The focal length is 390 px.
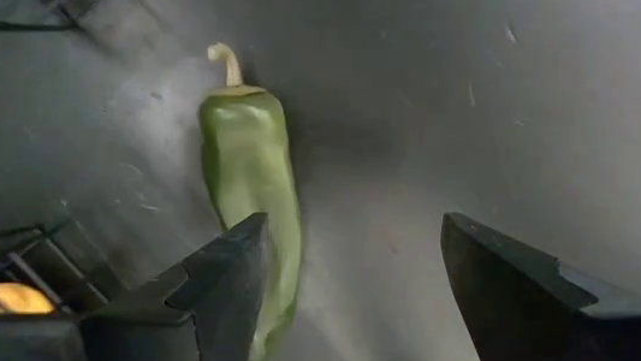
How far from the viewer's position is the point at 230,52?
187 millimetres

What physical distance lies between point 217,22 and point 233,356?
15.8cm

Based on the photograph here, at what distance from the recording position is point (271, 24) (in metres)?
0.189

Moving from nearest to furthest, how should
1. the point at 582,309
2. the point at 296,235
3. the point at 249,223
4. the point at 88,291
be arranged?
the point at 582,309
the point at 249,223
the point at 296,235
the point at 88,291

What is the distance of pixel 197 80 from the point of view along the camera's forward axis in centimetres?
19.1

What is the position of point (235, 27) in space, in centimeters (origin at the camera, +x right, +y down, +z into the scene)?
(-4.1, -7.4, 18.8)

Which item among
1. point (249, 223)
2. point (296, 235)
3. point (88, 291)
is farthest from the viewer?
point (88, 291)

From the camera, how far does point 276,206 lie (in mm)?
173

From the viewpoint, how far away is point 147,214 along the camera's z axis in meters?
0.202

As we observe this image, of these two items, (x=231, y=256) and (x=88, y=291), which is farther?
(x=88, y=291)

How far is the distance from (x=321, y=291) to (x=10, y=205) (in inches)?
6.34

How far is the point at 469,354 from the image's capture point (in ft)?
0.763

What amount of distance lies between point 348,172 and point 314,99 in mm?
41

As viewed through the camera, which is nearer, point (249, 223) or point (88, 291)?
point (249, 223)

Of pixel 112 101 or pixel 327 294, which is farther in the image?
pixel 327 294

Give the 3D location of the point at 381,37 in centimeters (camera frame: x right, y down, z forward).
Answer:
(3.1, -7.2, 19.4)

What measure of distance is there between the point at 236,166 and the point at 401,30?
0.107m

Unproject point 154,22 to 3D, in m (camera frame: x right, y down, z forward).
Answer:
(-0.079, -0.075, 0.185)

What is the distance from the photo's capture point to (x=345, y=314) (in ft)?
0.723

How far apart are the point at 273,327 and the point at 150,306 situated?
0.140m

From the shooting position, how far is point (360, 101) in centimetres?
19.9

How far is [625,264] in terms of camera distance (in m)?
0.231

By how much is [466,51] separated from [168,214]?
0.175 metres
